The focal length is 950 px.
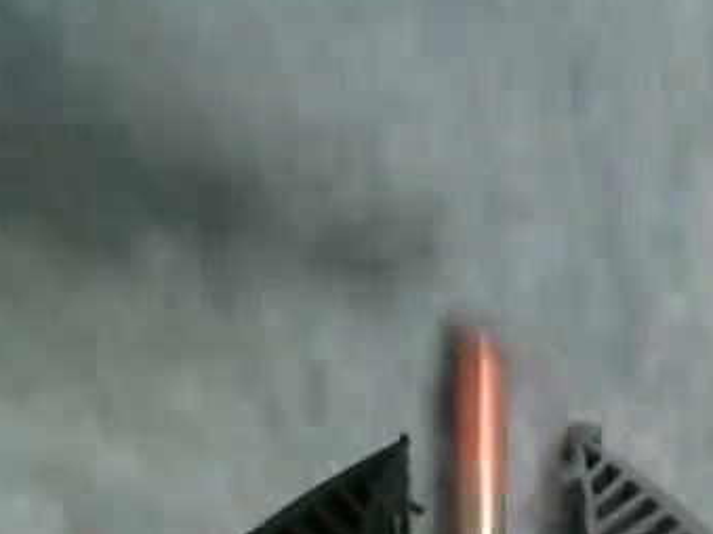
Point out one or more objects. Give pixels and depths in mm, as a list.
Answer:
- grey carpet (108, 242): 175 mm

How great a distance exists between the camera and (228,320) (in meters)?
0.174

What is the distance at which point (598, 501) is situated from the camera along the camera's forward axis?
11.3cm

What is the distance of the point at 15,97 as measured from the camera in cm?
17.5

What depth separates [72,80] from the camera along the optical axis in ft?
0.568

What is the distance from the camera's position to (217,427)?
0.177 metres

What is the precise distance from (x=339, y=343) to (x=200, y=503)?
41 millimetres

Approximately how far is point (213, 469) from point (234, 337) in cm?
2.6

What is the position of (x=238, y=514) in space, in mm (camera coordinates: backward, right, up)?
(-179, -22, -46)

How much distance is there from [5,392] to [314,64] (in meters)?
0.082

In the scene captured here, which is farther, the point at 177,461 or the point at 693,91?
the point at 177,461

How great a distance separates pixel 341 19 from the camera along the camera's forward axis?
0.544 ft

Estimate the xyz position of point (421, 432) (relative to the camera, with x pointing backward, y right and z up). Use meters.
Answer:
(-0.171, 0.012, -0.030)

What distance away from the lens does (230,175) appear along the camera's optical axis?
17.1 cm

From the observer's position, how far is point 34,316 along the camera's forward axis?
0.586 feet
